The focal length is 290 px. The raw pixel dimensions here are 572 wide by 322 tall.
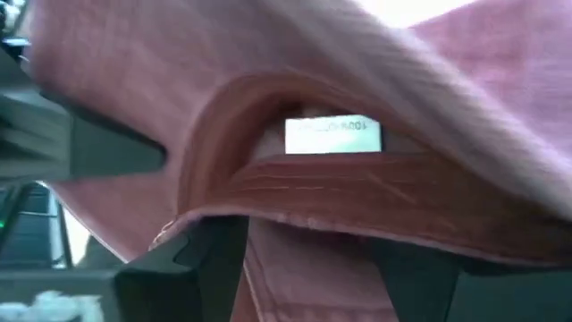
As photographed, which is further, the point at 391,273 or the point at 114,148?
the point at 114,148

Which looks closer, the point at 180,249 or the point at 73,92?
the point at 180,249

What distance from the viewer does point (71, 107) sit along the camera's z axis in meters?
0.116

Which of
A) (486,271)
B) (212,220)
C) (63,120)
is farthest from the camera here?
(63,120)

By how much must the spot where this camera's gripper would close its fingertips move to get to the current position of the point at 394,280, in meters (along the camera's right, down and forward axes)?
(0.021, 0.016, -0.024)

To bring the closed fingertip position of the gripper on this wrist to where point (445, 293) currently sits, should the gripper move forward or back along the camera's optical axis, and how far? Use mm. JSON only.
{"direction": "back", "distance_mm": 46}

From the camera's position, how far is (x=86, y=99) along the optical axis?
131 millimetres

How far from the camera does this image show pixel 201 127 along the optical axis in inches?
5.00

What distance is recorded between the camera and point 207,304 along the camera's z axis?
0.207 feet

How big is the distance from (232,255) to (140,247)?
7.4 cm

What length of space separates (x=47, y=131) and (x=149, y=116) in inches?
1.48

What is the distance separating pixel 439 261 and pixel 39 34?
17.6 centimetres

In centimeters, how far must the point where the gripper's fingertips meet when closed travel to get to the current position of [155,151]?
7.1

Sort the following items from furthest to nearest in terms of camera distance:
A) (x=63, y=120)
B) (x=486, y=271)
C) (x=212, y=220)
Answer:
(x=63, y=120) → (x=212, y=220) → (x=486, y=271)

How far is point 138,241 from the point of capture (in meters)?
0.133

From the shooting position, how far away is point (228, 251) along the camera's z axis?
3.03 inches

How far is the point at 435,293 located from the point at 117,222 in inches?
5.13

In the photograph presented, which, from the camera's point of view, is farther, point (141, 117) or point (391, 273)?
point (141, 117)

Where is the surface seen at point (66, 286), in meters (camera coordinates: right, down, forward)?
(-0.025, 0.014, 0.033)

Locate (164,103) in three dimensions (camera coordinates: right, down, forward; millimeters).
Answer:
(-55, -27, 131)

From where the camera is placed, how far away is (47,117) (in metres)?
0.108

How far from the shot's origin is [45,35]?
128 mm

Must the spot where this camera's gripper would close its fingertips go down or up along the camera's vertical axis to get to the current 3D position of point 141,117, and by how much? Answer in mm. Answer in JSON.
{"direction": "up", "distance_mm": 39}

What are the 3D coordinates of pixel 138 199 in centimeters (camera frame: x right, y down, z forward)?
(-6.7, 1.7, 13.2)

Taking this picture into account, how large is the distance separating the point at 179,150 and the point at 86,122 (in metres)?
0.036

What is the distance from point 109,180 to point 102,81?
0.046m

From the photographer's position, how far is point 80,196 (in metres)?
0.130
